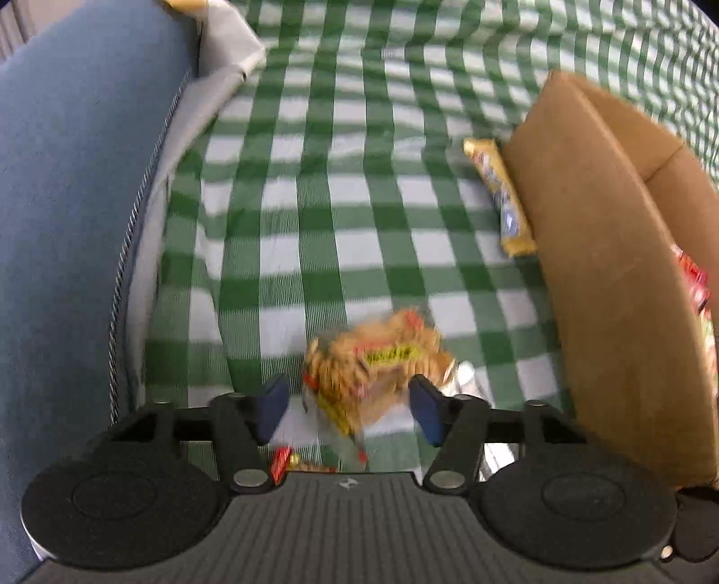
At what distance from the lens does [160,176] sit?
0.23 meters

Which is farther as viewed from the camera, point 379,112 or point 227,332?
point 379,112

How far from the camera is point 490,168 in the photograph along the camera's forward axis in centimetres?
27.5

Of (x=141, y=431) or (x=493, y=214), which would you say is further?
(x=493, y=214)

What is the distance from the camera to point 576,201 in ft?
0.71

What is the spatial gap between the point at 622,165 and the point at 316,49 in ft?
1.28

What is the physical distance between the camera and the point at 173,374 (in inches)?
6.76

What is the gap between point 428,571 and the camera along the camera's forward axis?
0.123 feet

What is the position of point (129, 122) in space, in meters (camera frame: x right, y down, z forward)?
(-0.160, -0.128, 0.176)

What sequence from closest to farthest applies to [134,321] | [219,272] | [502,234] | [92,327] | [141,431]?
[141,431] < [92,327] < [134,321] < [219,272] < [502,234]

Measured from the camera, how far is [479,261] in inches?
10.47

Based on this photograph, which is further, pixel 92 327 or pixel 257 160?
pixel 257 160

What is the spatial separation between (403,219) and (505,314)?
11.5 cm

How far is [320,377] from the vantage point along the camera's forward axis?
0.18m

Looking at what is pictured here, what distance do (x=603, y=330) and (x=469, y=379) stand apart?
113 mm

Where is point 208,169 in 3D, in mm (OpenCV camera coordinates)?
(-126, -116, 261)

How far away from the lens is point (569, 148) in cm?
21.4

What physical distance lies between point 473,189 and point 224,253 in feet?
0.78

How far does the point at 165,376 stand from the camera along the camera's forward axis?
170mm

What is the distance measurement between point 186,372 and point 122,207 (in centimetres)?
12.1

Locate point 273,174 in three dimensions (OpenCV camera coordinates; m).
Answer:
(-0.066, -0.108, 0.269)

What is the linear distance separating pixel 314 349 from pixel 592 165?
245 millimetres

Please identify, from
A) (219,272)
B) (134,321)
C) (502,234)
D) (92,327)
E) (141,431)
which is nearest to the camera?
(141,431)
